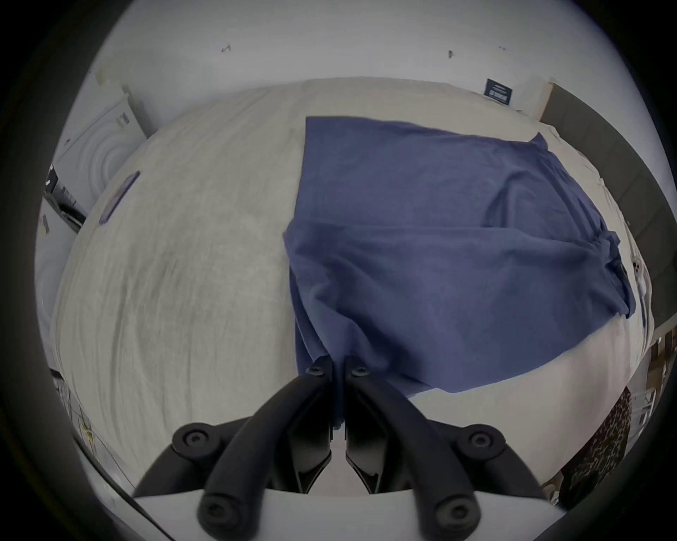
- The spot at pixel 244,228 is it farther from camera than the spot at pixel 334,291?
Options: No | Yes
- Yes
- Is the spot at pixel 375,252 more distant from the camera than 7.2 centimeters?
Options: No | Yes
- Yes
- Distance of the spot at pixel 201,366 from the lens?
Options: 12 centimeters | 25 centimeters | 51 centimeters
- 12 centimeters
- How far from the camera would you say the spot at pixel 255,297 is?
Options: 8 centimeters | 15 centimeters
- 15 centimeters
